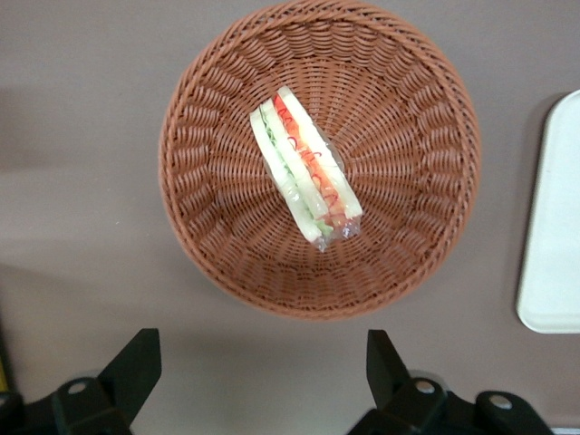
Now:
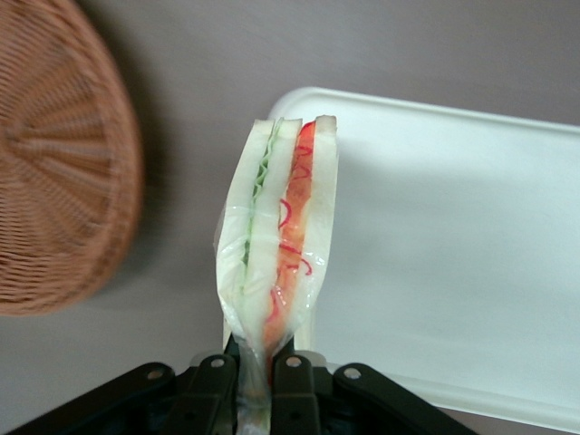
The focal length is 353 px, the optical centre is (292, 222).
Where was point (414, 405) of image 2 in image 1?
on the gripper
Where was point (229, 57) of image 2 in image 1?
[507, 75]
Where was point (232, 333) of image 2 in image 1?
on the gripper
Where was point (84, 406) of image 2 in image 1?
on the gripper
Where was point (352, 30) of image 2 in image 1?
out of view
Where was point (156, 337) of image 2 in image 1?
[428, 322]
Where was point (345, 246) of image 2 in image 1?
out of view
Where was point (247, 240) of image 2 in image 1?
out of view
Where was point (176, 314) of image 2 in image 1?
[448, 297]
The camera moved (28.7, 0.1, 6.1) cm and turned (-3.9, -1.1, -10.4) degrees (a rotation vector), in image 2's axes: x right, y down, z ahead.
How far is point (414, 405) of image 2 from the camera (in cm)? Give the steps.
Match in image 1: it moves with the camera, so can't triangulate
Estimated depth: about 9.5 cm
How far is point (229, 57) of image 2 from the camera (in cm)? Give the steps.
Match in image 1: (507, 75)
Lens distortion: small
With the camera's turn undone = (507, 75) rotated by (3.9, 1.1, 10.4) degrees = (549, 88)
Shift in x = 549 - 229 = 320 px
Pixels from centre = 549 - 292 = 257 px
Depth = (focal length * move right - pixels from centre * move ahead) / shift = (353 * 28.7 - 257 * 6.1) / 320 = (10131.1 - 1567.7) / 320 = 8563.4 / 320 = 26.8 cm
